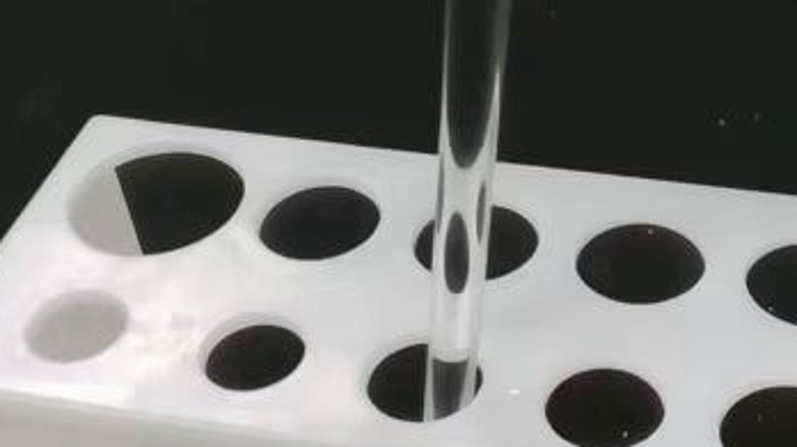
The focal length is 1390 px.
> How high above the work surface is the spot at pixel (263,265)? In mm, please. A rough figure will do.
89
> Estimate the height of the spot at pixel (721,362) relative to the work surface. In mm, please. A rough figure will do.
89
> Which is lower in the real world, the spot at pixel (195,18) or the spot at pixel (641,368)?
spot at pixel (195,18)
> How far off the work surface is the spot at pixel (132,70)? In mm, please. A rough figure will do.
0
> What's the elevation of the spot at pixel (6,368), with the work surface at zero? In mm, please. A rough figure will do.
90
